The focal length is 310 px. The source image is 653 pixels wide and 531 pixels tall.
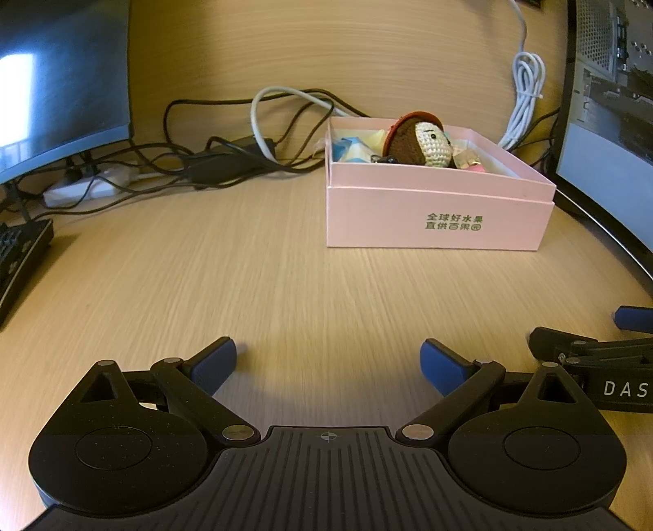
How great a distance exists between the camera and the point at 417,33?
0.296 m

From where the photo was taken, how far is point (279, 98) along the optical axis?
0.347m

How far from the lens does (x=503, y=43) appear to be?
0.955ft

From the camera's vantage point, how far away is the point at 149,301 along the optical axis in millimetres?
184

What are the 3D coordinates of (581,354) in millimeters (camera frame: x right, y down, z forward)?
(115, 37, 105)

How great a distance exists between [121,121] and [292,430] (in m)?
0.310

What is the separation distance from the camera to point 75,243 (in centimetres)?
24.5

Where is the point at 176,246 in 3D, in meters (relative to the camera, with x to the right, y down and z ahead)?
(-0.134, -0.023, 0.237)

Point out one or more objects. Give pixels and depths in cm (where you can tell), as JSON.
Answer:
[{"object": "keyboard", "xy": [19, 257]}, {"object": "pink cardboard box", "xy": [436, 219], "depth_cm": 21.7}, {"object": "power strip", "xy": [81, 190], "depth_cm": 32.0}]

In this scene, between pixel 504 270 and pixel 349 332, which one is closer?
pixel 349 332

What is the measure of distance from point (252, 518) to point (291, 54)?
0.419 m

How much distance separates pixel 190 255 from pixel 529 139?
47.5cm

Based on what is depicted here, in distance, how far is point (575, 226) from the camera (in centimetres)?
28.9

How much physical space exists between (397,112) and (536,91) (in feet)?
0.684

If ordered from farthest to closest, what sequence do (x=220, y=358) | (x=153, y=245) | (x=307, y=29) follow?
(x=307, y=29) → (x=153, y=245) → (x=220, y=358)

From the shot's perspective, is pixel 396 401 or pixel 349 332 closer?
pixel 396 401

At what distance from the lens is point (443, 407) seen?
0.071 meters

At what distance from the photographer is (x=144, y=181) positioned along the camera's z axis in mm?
362
